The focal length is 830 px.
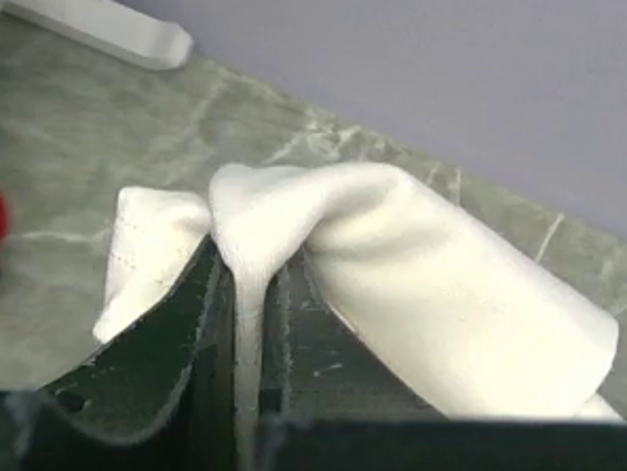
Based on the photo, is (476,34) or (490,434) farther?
(476,34)

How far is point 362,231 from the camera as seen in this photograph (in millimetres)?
152

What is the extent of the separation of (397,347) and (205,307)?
0.061m

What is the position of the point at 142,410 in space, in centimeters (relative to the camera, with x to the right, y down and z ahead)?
(-1.5, 1.6, 7.5)

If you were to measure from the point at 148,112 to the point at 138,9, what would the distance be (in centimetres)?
7.4

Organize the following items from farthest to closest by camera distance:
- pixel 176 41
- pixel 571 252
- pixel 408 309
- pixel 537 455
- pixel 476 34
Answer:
1. pixel 571 252
2. pixel 176 41
3. pixel 476 34
4. pixel 408 309
5. pixel 537 455

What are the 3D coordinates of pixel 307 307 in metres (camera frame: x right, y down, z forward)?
(-0.001, 0.009, 0.109)

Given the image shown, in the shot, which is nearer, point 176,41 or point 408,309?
point 408,309

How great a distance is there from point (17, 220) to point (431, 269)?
0.399 meters

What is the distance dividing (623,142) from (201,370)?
1.699 feet

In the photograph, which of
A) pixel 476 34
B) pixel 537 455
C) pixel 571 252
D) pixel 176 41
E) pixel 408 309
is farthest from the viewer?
pixel 571 252

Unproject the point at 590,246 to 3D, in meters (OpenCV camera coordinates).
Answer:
(0.214, 0.007, 0.649)

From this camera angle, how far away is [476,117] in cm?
57.0

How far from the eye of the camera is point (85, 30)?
1.732ft

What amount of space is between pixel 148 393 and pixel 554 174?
566 millimetres

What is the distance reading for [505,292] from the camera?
16.1cm

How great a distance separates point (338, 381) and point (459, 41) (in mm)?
446

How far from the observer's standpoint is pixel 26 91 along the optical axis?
1.716ft

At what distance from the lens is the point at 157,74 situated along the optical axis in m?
0.558

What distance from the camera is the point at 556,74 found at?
0.508m

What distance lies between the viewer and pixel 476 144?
601mm

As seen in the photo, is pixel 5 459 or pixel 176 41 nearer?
pixel 5 459

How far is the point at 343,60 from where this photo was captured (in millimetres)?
550
